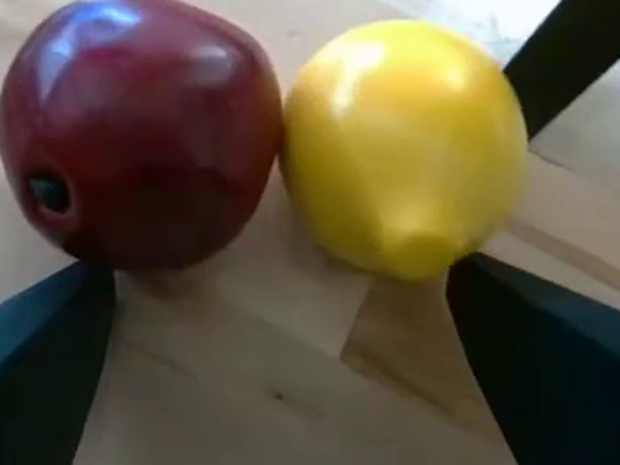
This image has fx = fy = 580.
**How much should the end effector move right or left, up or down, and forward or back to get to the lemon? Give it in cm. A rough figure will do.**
2 right; 3 up; 1 back

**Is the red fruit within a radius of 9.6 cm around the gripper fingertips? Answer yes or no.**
yes

